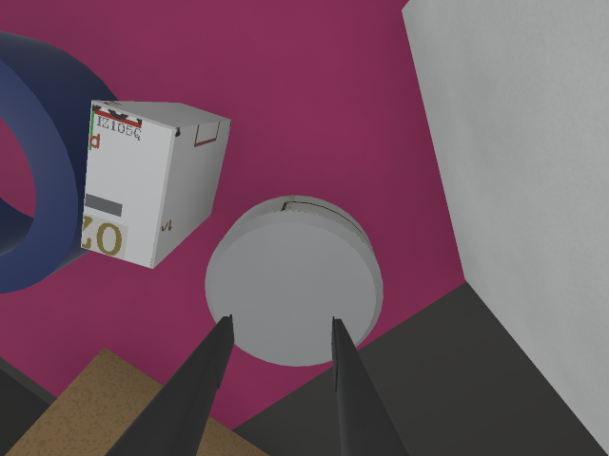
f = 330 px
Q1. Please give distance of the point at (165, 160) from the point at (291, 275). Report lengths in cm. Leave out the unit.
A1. 7.3

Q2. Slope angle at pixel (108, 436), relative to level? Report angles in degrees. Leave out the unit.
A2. 90

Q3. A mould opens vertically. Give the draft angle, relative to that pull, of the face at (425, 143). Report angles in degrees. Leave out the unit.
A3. 90

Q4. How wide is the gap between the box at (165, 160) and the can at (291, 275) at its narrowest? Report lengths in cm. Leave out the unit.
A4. 1.3

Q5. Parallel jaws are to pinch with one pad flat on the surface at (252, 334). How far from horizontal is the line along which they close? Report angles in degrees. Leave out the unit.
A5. 90

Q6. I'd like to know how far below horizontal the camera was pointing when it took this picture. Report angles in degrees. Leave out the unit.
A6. 69

